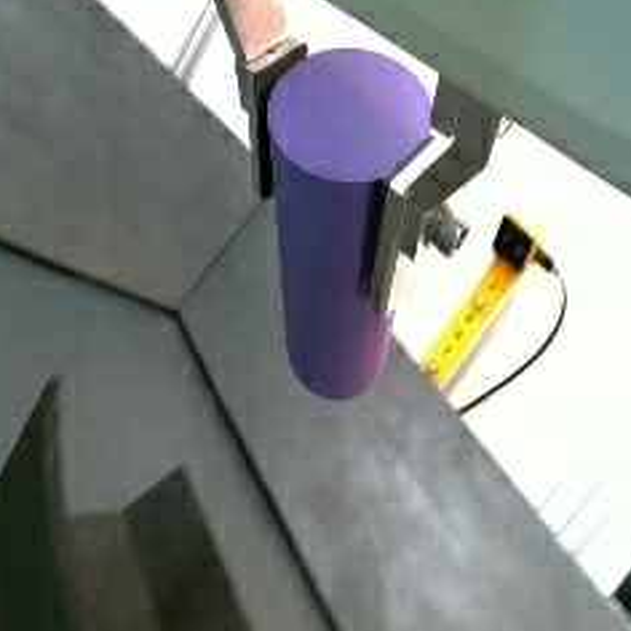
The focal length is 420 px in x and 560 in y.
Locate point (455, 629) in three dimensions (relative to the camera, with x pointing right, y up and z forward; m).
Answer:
(0.109, -0.183, 0.326)

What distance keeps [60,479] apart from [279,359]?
296 millimetres

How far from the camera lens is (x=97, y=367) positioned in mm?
326

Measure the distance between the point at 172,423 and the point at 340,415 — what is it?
16.2cm

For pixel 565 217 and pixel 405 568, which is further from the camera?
pixel 565 217

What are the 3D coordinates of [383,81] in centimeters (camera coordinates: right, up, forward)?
(2.1, 5.4, 12.9)

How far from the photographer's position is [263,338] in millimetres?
464

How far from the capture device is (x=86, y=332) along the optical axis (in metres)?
0.343

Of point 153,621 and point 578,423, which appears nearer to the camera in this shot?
point 153,621

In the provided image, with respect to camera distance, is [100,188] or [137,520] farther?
[100,188]

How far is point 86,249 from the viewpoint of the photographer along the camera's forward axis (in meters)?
0.385

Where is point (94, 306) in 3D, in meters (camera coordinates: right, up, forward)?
(-0.204, 0.007, 0.379)

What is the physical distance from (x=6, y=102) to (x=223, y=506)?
303 mm

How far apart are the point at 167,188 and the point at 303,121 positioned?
38.5 cm

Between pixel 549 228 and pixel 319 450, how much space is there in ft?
1.141

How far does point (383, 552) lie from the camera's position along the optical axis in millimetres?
352

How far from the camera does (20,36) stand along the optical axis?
340 millimetres

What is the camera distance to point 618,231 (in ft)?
1.572

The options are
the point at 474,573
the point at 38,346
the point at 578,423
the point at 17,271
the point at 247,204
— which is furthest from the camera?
the point at 247,204

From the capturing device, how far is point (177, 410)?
0.369 meters

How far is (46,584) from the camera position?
0.486 feet

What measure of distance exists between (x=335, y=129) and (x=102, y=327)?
318mm

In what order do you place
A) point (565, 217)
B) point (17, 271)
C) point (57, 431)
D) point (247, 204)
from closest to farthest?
point (57, 431) → point (17, 271) → point (565, 217) → point (247, 204)
